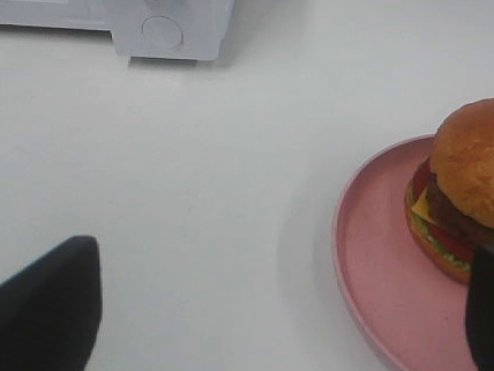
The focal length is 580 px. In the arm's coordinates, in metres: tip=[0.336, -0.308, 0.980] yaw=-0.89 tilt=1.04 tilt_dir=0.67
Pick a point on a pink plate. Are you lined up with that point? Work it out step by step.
Pink plate: pixel (383, 273)
Spot straight below the gripper: below the image
Gap right in the image ≈ 0.073 m
Gap up in the image ≈ 0.112 m
Image right, in the arm's axes = (cos(yaw), sin(yaw)) = (cos(-0.89), sin(-0.89)) = (0.629, -0.777)
Image up, in the arm's axes = (-sin(yaw), cos(yaw)) = (0.777, 0.629)
Move = gap right · image right + gap up · image up = 0.073 · (0.629, -0.777) + 0.112 · (0.777, 0.629) = (0.133, 0.014) m
Target = tip + move = (0.336, -0.308) + (0.133, 0.014) = (0.469, -0.294) m
Length of the move = √(0.133² + 0.014²) = 0.134 m
Lined up (within 0.02 m)? 0.134 ≥ 0.02, so no
